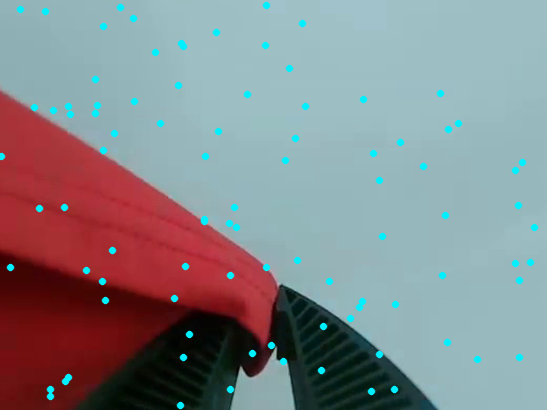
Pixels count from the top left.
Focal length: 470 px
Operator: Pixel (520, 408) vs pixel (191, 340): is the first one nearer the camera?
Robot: No
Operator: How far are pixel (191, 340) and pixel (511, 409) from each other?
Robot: Looks like 9.9 inches.
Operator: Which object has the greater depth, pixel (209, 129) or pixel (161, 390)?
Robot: I'd go with pixel (209, 129).
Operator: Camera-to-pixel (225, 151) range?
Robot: Approximately 10.1 inches.
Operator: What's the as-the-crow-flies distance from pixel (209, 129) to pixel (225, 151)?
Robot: My estimate is 0.6 inches.
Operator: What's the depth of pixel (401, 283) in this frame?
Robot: Roughly 10.4 inches.
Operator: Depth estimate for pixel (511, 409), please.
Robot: Close to 10.8 inches.
